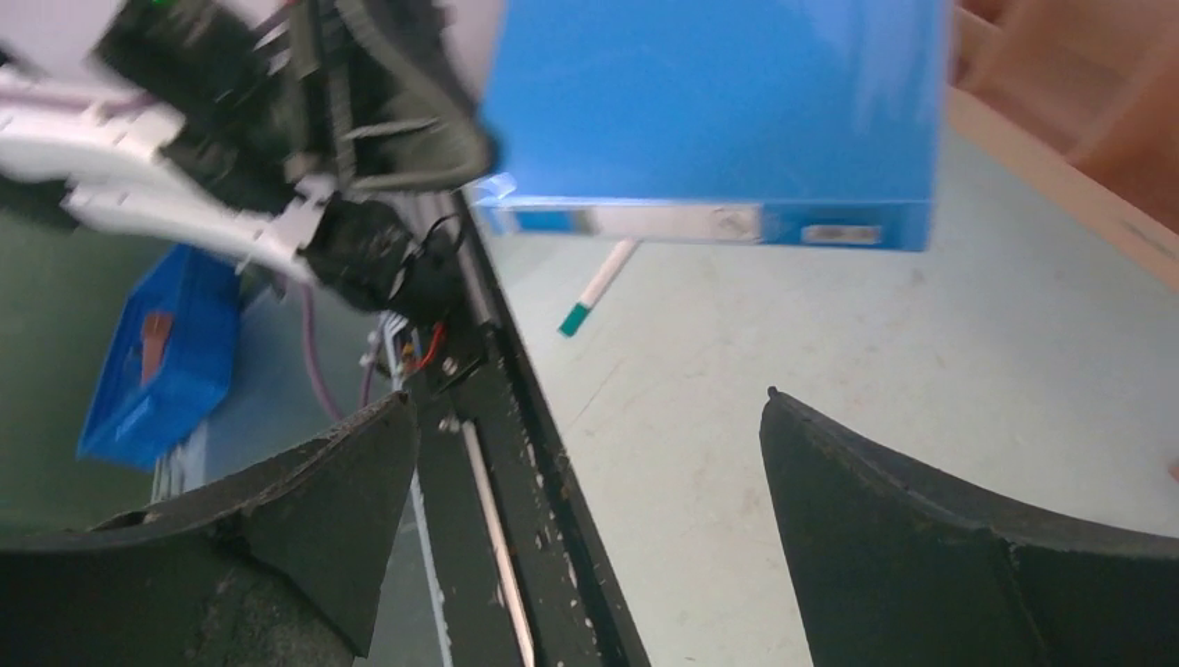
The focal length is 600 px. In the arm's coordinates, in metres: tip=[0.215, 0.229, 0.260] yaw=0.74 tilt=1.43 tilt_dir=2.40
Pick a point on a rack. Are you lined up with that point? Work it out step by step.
Rack: pixel (1067, 63)
Spot straight below the gripper: (836, 546)
Gap right in the image ~ 0.186 m
Gap up in the image ~ 0.245 m
Image right, in the arm's axes = (cos(yaw), sin(yaw)) = (cos(0.74), sin(0.74)) = (0.738, 0.674)
Image up, in the arm's axes = (-sin(yaw), cos(yaw)) = (-0.674, 0.738)
Move = gap right * image right + gap up * image up = 0.186 * (0.738, 0.674) + 0.245 * (-0.674, 0.738) = (-0.028, 0.306) m
New position = tip + move = (0.215, 0.229) + (-0.028, 0.306) = (0.187, 0.535) m
Distance to move = sqrt((-0.028)**2 + 0.306**2) = 0.307 m
Lined up (within 0.02 m)? 0.307 >= 0.02, so no
